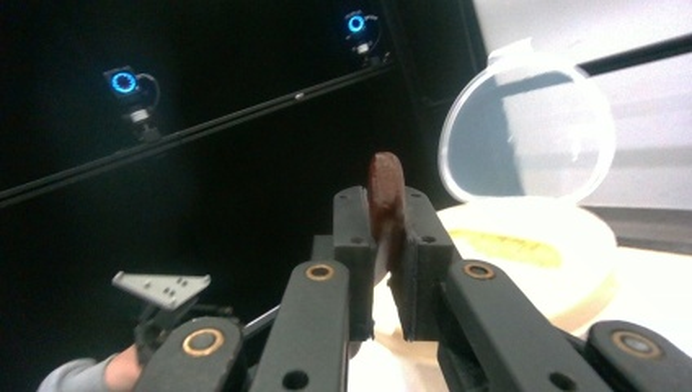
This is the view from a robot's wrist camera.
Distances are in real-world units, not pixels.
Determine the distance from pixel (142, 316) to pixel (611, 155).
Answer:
17.8 inches.
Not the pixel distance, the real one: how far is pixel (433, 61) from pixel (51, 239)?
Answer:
56.9 inches.
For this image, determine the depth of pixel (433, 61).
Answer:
57.8 inches.
